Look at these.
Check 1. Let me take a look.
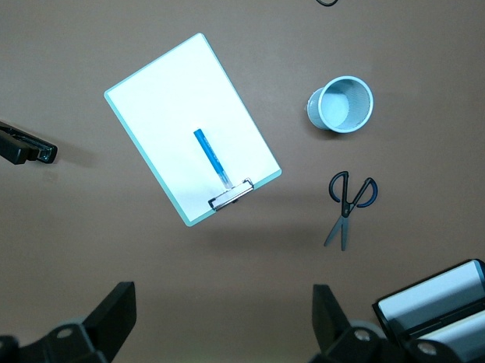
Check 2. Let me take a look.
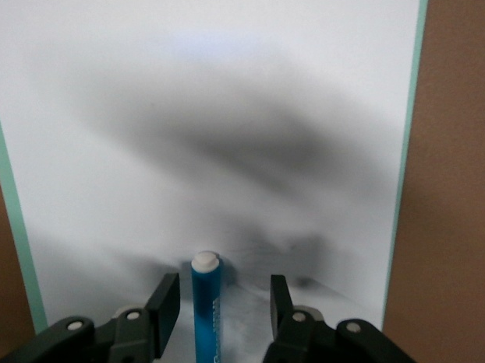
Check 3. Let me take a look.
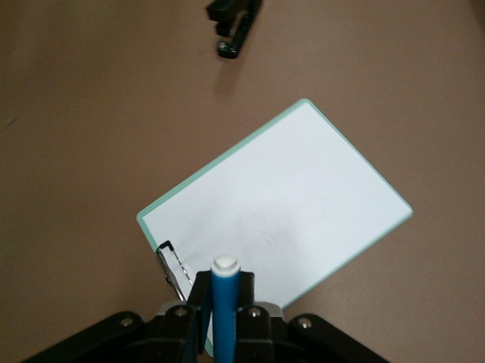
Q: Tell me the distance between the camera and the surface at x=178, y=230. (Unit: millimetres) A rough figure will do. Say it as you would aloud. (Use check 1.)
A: Six hundred eighteen millimetres.
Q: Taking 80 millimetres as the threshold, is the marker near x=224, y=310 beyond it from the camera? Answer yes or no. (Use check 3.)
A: Yes.
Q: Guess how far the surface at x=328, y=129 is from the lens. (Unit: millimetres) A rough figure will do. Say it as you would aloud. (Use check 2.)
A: One hundred fifty millimetres.
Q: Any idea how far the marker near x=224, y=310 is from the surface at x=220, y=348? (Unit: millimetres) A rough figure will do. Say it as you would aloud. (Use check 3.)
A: Twenty-two millimetres.
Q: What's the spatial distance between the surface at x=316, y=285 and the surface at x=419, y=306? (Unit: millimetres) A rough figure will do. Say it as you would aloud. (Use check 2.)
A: Sixty-two millimetres.
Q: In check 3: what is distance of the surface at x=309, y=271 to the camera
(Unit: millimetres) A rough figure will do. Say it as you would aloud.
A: Three hundred seventy-two millimetres.
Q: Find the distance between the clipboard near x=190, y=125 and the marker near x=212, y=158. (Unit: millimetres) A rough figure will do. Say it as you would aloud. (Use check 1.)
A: Seventy-six millimetres.
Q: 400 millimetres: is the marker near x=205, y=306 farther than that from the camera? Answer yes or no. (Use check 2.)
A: No.
